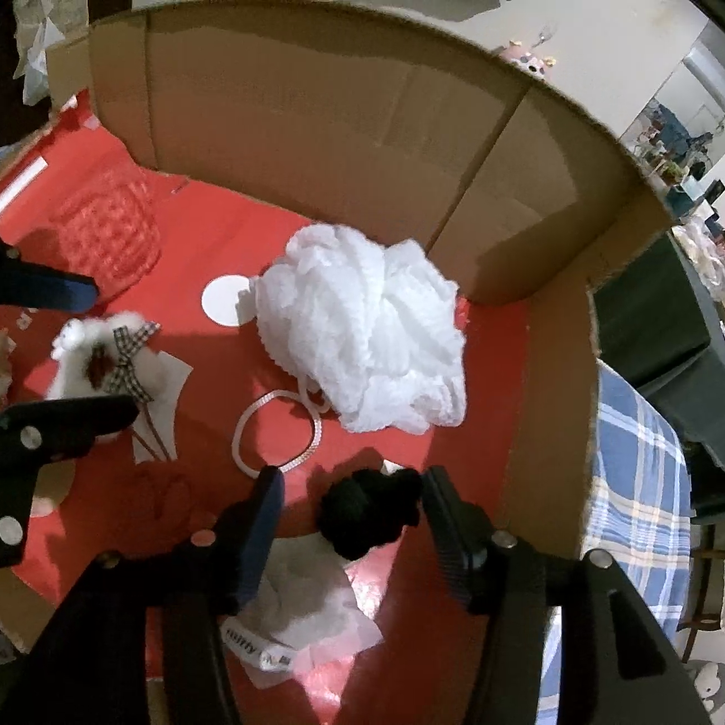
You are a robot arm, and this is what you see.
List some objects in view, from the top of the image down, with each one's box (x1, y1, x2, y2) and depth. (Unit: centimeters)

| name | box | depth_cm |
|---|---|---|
| white fluffy hair tie | [46, 312, 169, 460] | 12.0 |
| black scrunchie | [317, 468, 422, 560] | 11.6 |
| white plastic packet | [221, 533, 382, 689] | 10.7 |

